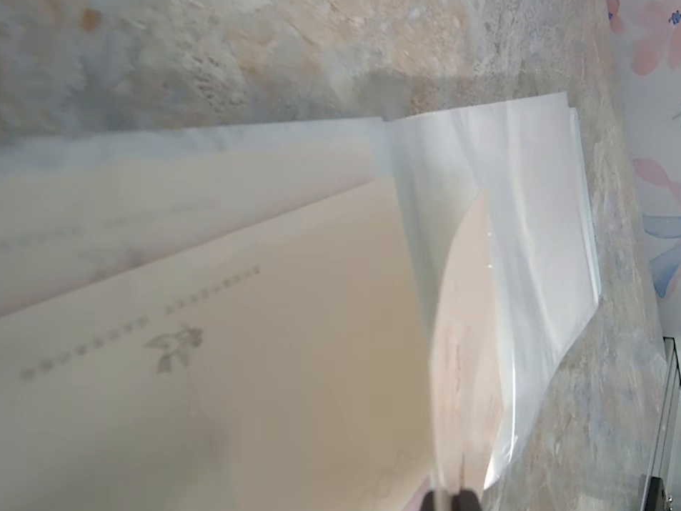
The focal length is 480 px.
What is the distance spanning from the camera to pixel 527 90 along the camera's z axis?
0.285 metres

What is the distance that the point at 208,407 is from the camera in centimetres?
11.4

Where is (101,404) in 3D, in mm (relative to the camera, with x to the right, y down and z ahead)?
(-42, 25, 102)

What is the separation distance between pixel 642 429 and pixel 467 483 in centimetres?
41.4

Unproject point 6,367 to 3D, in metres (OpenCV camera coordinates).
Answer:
(-0.052, 0.017, 0.094)

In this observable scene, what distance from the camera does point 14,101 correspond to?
0.368 ft

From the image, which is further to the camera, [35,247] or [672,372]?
[672,372]

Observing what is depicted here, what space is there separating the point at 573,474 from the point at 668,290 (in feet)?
1.285

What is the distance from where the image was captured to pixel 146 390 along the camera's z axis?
107mm

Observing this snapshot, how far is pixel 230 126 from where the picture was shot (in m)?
0.135

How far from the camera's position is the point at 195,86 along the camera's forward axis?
13.7cm

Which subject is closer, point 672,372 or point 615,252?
point 615,252

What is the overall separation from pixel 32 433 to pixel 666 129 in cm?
60.2

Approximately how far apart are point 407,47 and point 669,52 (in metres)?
0.433

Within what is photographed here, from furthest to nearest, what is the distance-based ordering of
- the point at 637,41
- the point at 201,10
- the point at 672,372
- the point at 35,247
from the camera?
the point at 672,372
the point at 637,41
the point at 201,10
the point at 35,247

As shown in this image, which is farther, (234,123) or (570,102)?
(570,102)

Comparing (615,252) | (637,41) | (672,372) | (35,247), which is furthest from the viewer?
(672,372)

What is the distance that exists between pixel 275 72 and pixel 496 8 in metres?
0.173

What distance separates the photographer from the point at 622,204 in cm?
44.4

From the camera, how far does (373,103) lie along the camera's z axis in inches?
7.24

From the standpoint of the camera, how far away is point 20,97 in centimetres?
11.3

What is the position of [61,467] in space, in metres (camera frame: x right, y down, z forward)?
(-0.046, 0.034, 0.097)

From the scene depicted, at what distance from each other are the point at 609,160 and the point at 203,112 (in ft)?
1.318
